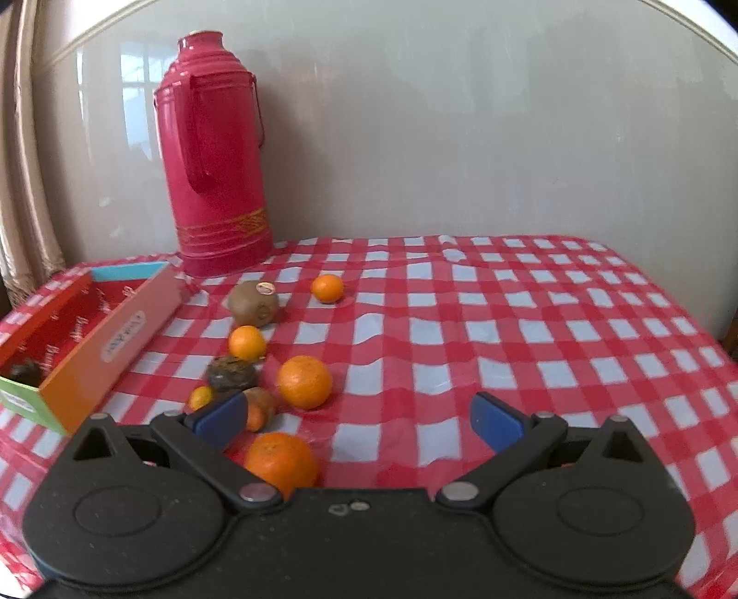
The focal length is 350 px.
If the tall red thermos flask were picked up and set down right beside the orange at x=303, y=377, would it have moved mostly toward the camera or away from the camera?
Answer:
toward the camera
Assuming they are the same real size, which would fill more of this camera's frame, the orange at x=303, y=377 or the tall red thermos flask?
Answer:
the orange
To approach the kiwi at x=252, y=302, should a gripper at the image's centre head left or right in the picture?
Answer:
left
